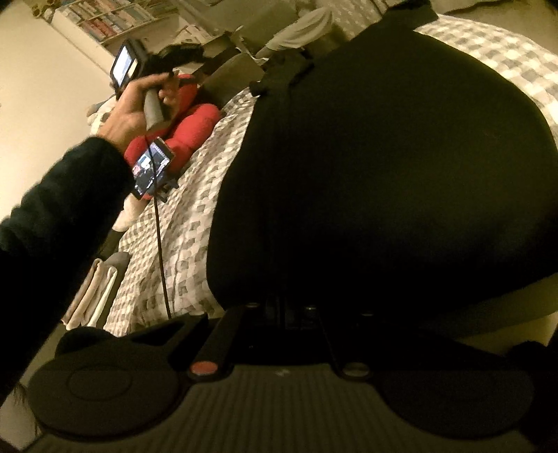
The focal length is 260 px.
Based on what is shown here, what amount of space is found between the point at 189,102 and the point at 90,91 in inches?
37.68

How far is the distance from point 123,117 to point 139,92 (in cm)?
4.6

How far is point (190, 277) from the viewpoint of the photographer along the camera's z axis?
294 millimetres

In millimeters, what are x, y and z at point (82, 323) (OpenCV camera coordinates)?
(-498, 230, 483)

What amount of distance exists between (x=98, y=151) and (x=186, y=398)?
0.349m

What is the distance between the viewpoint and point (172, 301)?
30.2 cm

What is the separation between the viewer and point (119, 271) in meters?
0.555

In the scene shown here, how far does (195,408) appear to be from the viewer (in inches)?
1.68

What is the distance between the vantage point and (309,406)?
4.5 cm

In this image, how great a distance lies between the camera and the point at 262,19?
1290 mm

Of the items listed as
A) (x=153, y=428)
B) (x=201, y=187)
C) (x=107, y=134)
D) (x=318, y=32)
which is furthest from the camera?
(x=318, y=32)

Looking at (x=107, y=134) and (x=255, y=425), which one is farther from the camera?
(x=107, y=134)

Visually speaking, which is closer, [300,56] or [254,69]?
[254,69]

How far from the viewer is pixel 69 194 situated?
0.769 ft

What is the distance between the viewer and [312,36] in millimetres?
1146

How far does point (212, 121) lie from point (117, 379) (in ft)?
2.445

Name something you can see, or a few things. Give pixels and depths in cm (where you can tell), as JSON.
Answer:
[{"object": "large black fabric garment", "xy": [383, 167]}, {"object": "grey-and-white checked bedcover", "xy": [195, 227], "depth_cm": 34.5}]

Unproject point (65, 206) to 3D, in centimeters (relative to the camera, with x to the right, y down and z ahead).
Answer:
(-25.5, -3.1, 22.9)
